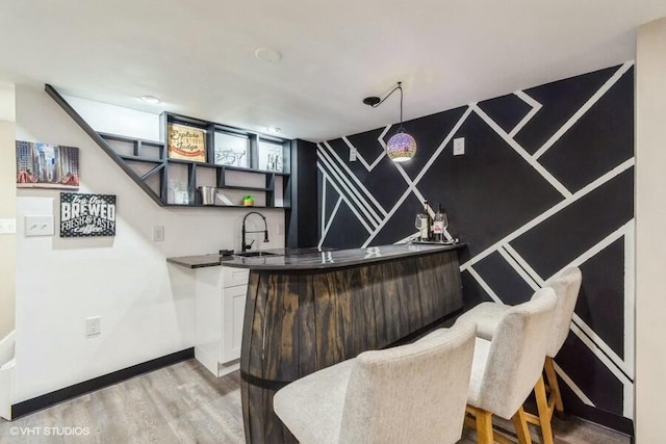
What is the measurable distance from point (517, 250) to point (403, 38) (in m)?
1.69

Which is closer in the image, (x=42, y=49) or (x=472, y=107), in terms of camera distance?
(x=42, y=49)

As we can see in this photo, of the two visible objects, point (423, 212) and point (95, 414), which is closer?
point (95, 414)

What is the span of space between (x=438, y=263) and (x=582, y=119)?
1.34 m

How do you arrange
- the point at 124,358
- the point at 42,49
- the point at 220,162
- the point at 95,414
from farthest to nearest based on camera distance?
the point at 220,162, the point at 124,358, the point at 95,414, the point at 42,49

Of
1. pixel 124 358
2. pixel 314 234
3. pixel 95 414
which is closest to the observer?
pixel 95 414

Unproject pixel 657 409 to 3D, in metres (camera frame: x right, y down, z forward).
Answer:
(1.58, 0.91, 1.48)

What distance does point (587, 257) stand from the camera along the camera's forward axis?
6.57 ft

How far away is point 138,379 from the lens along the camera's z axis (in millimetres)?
2479

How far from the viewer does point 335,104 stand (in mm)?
2529

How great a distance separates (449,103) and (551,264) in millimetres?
1452

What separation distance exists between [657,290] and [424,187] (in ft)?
5.47

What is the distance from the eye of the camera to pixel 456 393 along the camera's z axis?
92cm

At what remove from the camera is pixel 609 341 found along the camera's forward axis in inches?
75.7

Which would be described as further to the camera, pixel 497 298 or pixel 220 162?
pixel 220 162

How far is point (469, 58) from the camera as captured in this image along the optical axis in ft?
5.98

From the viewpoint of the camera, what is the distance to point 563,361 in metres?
2.09

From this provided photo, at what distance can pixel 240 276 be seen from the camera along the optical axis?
2.55 metres

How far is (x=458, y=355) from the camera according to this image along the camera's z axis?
861 mm

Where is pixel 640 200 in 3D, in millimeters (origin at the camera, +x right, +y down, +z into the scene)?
(1544, -110, 1533)

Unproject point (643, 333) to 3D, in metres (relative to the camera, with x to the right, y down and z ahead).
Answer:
(1.55, 0.55, 1.52)

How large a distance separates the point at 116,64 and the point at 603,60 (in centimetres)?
295

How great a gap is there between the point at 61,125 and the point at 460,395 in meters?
2.99
